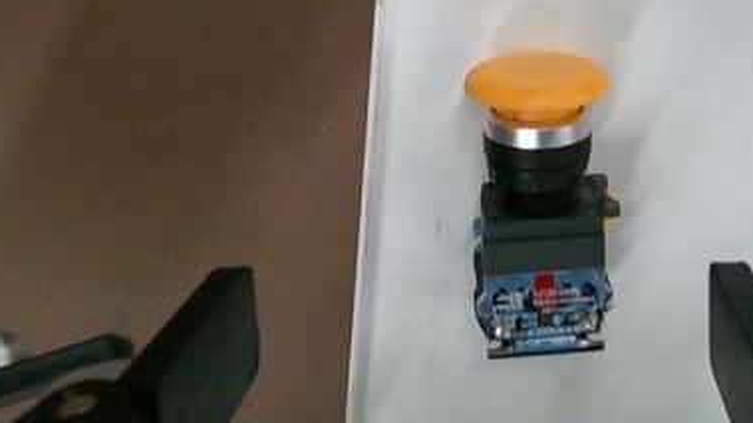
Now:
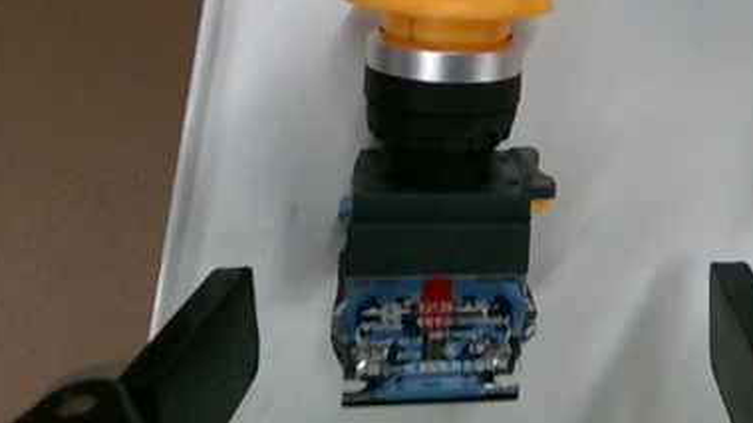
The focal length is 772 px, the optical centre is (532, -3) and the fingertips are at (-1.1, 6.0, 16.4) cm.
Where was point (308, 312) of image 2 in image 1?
[455, 296]
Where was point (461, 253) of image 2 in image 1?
[558, 258]
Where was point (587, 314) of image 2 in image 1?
[651, 284]
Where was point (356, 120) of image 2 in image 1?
[479, 164]
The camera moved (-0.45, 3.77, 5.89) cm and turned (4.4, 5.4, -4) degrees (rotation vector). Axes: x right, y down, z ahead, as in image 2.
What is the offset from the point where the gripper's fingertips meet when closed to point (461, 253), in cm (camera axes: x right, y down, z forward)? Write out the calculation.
Match in image 1: (558, 258)
Lens distortion: small
Without the rotation = (558, 258) rotated by (-4.4, -5.4, 4) degrees = (464, 325)
Parallax in y = 325 - 253 = 72 px
Pixels from centre = 325 - (-3) = 328 px
Depth = (focal length * move down - pixels from centre * move ahead) / parallax = (772 * 3.77 - 328 * 5.89) / 72 = (2910.44 - 1931.92) / 72 = 978.52 / 72 = 13.6 cm
Right of the camera = (x - centre x) * depth / focal length = (461 - 532) * 13.6 / 772 = -1.3 cm
Down from the camera = (y - centre y) * depth / focal length = (253 - (-3)) * 13.6 / 772 = 4.5 cm
Offset = (right, down, depth) - fingertips = (-1.3, 4.5, 13.6) - (-1.1, 6.0, 16.4) = (-0.2, -1.5, -2.8) cm
Between the fingers? maybe
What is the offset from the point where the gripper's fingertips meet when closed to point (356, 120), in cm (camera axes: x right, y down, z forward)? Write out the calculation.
Match in image 1: (479, 164)
Lens distortion: small
Without the rotation = (479, 164) rotated by (-4.4, -5.4, 4) degrees = (389, 223)
Parallax in y = 223 - 120 = 103 px
Pixels from centre = 223 - (-3) = 226 px
Depth = (focal length * move down - pixels from centre * move ahead) / parallax = (772 * 3.77 - 226 * 5.89) / 103 = (2910.44 - 1331.14) / 103 = 1579.3 / 103 = 15.3 cm
Right of the camera = (x - centre x) * depth / focal length = (356 - 532) * 15.3 / 772 = -3.5 cm
Down from the camera = (y - centre y) * depth / focal length = (120 - (-3)) * 15.3 / 772 = 2.4 cm
Offset = (right, down, depth) - fingertips = (-3.5, 2.4, 15.3) - (-1.1, 6.0, 16.4) = (-2.4, -3.6, -1.1) cm
Between the fingers? no
